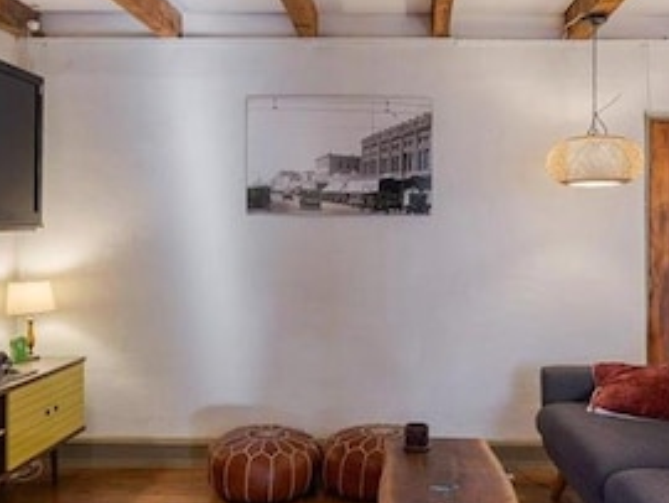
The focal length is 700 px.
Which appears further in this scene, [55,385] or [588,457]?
[55,385]

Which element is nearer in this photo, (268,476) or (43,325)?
(268,476)

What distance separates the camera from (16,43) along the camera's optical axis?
416 centimetres

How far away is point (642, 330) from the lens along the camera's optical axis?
3990 mm

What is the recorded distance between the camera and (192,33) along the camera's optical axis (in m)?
4.15

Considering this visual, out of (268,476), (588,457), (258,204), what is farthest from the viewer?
(258,204)

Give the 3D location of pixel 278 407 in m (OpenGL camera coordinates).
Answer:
(-0.31, -0.91, -4.17)

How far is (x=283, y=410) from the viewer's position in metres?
4.17

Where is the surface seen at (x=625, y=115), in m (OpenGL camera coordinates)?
(1.72, 0.80, -3.97)

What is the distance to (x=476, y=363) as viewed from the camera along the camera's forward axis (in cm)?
407

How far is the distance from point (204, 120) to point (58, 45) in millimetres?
951

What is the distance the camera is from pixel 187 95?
4.14m

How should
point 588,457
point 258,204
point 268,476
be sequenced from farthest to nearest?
point 258,204 → point 268,476 → point 588,457

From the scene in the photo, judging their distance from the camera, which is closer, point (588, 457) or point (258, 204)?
point (588, 457)

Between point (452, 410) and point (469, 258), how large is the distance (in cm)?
89

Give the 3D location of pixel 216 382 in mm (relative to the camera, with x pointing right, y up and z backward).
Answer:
(-667, -759, -4184)

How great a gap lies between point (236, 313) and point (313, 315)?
1.47 ft

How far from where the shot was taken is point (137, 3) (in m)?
3.58

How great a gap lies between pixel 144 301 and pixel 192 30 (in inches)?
63.3

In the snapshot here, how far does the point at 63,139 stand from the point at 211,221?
0.98 meters

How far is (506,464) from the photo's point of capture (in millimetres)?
4010

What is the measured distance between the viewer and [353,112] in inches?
160

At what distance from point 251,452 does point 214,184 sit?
154 cm
